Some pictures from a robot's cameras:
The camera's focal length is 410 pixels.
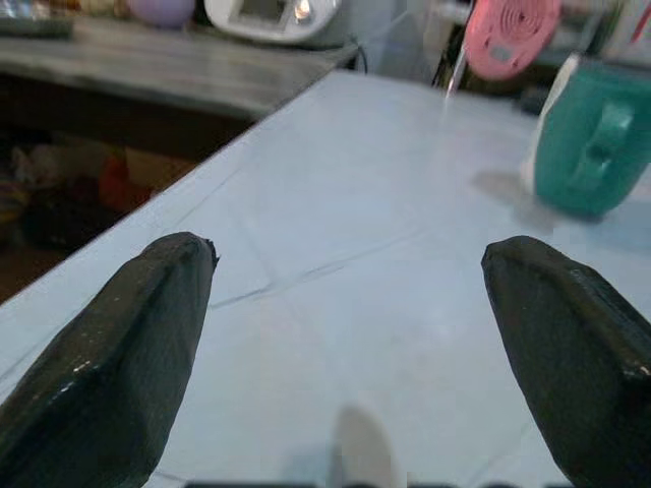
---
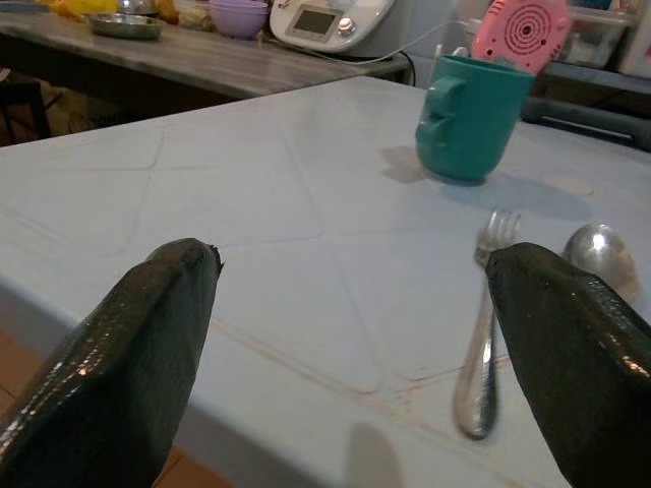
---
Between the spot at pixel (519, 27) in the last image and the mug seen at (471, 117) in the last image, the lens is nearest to the mug seen at (471, 117) in the last image.
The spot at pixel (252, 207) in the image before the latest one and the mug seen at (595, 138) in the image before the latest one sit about 21.9 centimetres from each other.
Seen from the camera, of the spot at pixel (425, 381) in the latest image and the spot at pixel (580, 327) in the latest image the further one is the spot at pixel (425, 381) in the latest image.
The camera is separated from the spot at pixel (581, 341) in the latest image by 6.7 centimetres.
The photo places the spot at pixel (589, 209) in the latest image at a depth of 34.0 centimetres.
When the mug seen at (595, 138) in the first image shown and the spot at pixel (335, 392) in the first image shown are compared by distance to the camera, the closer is the spot at pixel (335, 392) in the first image shown.
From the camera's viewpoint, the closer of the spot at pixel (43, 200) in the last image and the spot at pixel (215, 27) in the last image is the spot at pixel (43, 200) in the last image.
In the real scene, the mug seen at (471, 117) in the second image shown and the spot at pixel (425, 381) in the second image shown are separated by 22.3 centimetres, point to point.
